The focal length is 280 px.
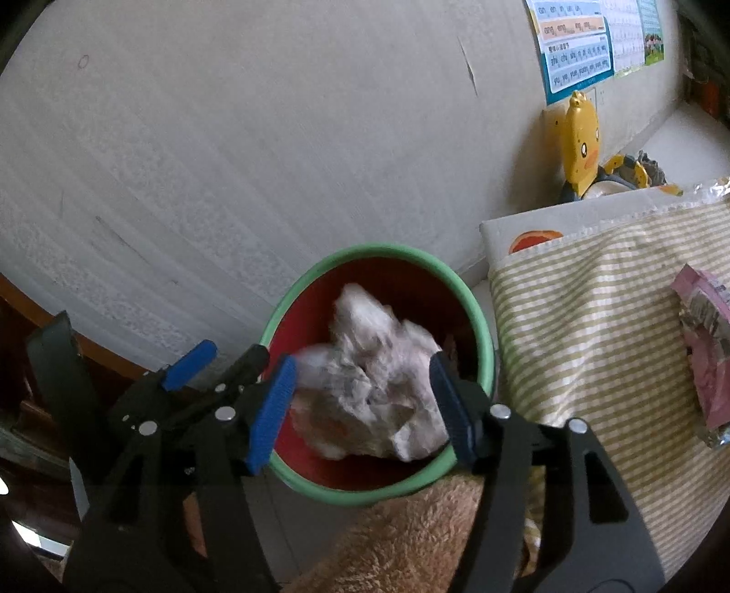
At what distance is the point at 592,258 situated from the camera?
191 mm

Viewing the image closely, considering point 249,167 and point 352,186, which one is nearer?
point 249,167

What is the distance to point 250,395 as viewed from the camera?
0.085m

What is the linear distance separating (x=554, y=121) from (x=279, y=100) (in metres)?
0.563

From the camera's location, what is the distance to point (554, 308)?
190 millimetres

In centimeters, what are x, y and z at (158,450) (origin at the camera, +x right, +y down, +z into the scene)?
(-5.6, 4.5, 5.1)

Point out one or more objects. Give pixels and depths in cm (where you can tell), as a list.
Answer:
- tan fuzzy fabric [411, 538]
- green-and-white striped cloth [593, 329]: 16.2 cm
- poster [577, 50]
- crumpled white paper wad [370, 388]
- yellow duck toy [582, 137]: 38.4 cm
- pink snack wrapper [705, 356]

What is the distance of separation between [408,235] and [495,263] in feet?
0.950

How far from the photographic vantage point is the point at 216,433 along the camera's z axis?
6.1cm

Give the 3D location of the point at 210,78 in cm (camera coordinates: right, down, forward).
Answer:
(-18.0, -24.5, 22.6)

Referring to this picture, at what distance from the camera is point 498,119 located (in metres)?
0.402

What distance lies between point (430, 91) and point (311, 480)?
19.58 inches

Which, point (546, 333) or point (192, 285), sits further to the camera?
point (192, 285)

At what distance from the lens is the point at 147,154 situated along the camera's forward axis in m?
0.250

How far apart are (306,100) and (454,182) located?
0.301 metres

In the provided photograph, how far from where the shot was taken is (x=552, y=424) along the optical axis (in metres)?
0.131

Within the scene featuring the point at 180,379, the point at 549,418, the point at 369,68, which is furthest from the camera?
the point at 369,68

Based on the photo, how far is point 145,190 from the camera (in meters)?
0.280
